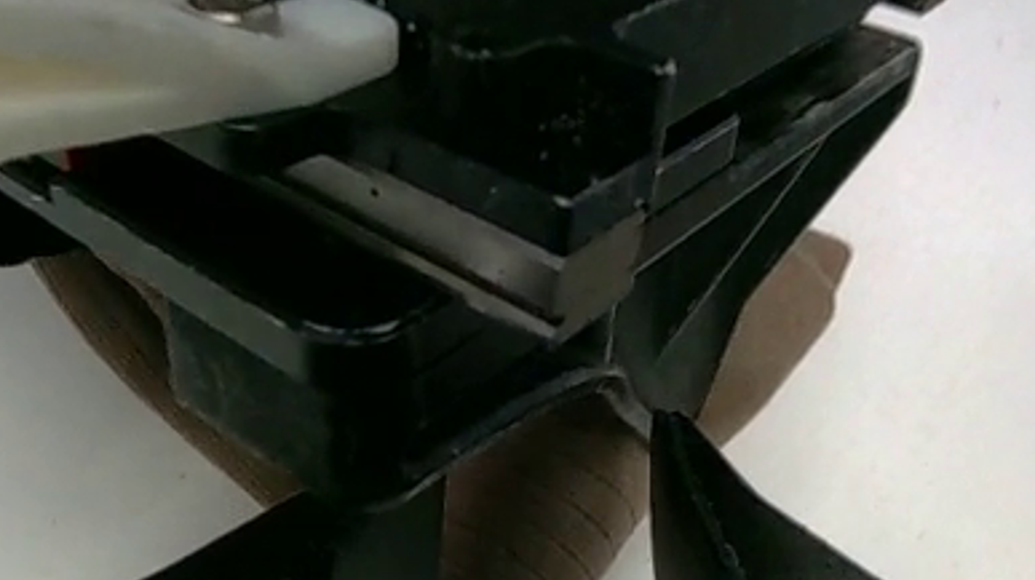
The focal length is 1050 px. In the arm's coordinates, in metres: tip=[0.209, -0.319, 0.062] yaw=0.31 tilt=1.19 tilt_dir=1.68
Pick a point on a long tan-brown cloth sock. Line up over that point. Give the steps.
Long tan-brown cloth sock: pixel (546, 506)
Where the gripper would land: (436, 464)
Gap right in the image ≈ 0.010 m
Gap up in the image ≈ -0.008 m
Image right, in the arm's axes = (cos(yaw), sin(yaw)) = (cos(0.31), sin(0.31)) = (0.952, 0.305)
Image up, in the arm's axes = (-sin(yaw), cos(yaw)) = (-0.305, 0.952)
Move = gap right × image right + gap up × image up = 0.010 × (0.952, 0.305) + (-0.008) × (-0.305, 0.952) = (0.012, -0.005) m
Target = tip + move = (0.209, -0.319) + (0.012, -0.005) = (0.221, -0.324) m
Distance to move = √(0.012² + (-0.005)²) = 0.013 m
Lined up already (within 0.02 m)? 0.013 < 0.02, so yes
